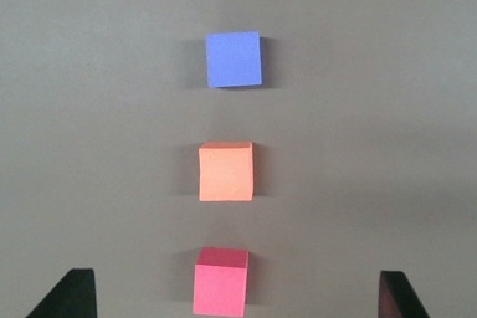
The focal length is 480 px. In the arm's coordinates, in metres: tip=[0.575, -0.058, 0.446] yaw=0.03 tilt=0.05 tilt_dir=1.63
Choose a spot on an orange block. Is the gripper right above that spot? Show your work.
Orange block: pixel (226, 162)
Spot straight below the gripper: (260, 152)
Gap right in the image: about -0.038 m
Gap up in the image: about -0.003 m
Image right, in the arm's axes = (cos(yaw), sin(yaw)) = (cos(0.03), sin(0.03)) = (1.000, 0.030)
Image up, in the arm's axes = (-sin(yaw), cos(yaw)) = (-0.030, 1.000)
Move = gap right * image right + gap up * image up = -0.038 * (1.000, 0.030) + (-0.003) * (-0.030, 1.000) = (-0.038, -0.004) m
Target = tip + move = (0.575, -0.058) + (-0.038, -0.004) = (0.537, -0.062) m
Length of the move = sqrt((-0.038)^2 + (-0.004)^2) = 0.038 m
Lined up (within 0.02 m)? 0.038 >= 0.02, so no
